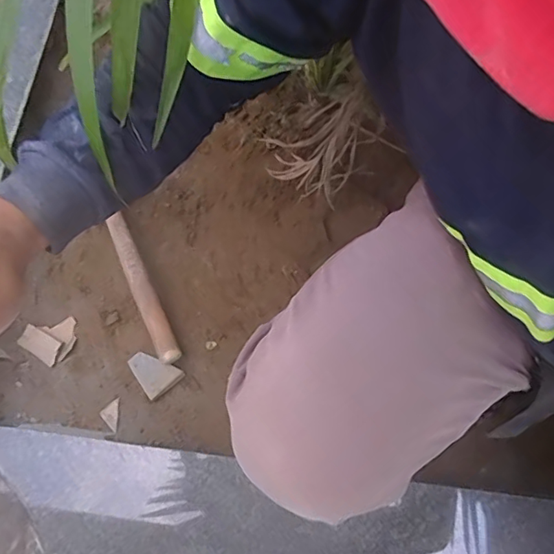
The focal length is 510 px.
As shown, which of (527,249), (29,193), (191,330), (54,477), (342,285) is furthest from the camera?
(191,330)

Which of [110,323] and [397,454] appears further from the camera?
[110,323]

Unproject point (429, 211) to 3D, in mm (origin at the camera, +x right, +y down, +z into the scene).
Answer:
(117, -50, 394)

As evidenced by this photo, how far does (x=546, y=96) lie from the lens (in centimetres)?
15.0

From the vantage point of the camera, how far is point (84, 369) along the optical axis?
0.781 m

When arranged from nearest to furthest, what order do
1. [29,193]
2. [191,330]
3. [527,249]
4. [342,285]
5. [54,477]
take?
[527,249] → [29,193] → [342,285] → [54,477] → [191,330]

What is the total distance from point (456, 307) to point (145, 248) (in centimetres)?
58.6

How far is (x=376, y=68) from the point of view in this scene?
0.284 meters

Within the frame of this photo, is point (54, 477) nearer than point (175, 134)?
No

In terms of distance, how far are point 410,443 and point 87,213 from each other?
0.266m

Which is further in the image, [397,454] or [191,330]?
[191,330]

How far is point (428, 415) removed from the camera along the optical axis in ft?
1.075

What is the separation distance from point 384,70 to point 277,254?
1.614ft

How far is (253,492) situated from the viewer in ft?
1.926

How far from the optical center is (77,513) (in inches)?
23.19

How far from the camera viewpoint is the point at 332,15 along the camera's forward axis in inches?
10.57

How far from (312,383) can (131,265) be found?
0.504 metres

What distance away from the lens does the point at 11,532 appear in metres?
0.234

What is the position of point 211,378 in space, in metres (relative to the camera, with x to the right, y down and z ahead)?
(-0.092, 0.144, 0.726)

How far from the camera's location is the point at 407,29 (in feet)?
0.812

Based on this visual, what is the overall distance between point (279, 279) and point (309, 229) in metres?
0.085

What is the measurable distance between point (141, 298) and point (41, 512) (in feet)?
0.958

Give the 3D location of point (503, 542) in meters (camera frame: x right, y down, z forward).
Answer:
(0.247, 0.290, 0.561)
